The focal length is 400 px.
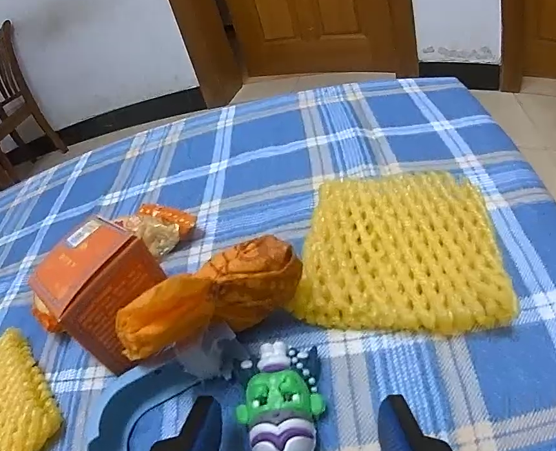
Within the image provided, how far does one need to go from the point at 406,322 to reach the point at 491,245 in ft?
0.16

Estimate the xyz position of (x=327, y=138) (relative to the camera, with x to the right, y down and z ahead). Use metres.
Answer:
(0.032, -0.058, 0.257)

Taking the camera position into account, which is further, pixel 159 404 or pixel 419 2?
pixel 419 2

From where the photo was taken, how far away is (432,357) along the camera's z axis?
127 millimetres

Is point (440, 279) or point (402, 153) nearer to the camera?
point (440, 279)

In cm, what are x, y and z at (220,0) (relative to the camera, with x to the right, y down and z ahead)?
(-30.2, -118.7, 181.0)

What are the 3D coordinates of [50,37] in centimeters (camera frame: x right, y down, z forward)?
(-119.0, -106.0, 168.7)

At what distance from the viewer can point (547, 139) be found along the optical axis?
3.763 ft

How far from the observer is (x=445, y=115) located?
255 millimetres

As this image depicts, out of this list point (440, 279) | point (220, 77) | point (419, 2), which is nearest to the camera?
point (440, 279)

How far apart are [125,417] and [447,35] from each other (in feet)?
5.55

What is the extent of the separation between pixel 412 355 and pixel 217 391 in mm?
74

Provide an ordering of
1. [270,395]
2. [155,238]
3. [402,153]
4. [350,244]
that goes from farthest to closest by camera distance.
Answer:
1. [402,153]
2. [155,238]
3. [350,244]
4. [270,395]

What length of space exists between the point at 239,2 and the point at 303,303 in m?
2.03

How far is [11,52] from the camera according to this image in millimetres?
1689

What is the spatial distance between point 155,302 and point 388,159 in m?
0.16

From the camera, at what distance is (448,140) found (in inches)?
9.09

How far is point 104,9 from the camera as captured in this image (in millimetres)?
1574

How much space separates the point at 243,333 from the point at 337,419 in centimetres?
5.3

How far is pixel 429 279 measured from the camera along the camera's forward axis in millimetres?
139

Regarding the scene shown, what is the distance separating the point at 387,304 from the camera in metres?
0.14

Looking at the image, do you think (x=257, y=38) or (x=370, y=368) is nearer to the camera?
(x=370, y=368)

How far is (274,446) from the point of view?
0.10m
